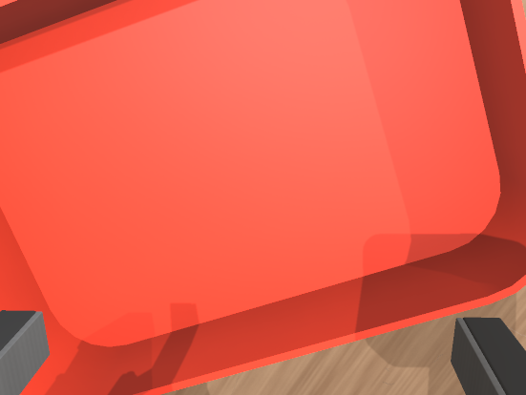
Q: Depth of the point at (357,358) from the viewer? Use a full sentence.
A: The depth of the point at (357,358) is 28.8 cm.
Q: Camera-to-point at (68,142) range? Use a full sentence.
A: The range from the camera to the point at (68,142) is 26.5 cm.
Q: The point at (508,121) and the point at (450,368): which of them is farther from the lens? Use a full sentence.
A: When the point at (508,121) and the point at (450,368) are compared by camera distance, the farther is the point at (450,368).
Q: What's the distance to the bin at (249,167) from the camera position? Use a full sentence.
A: Looking through the camera, the bin at (249,167) is about 26.2 cm away.
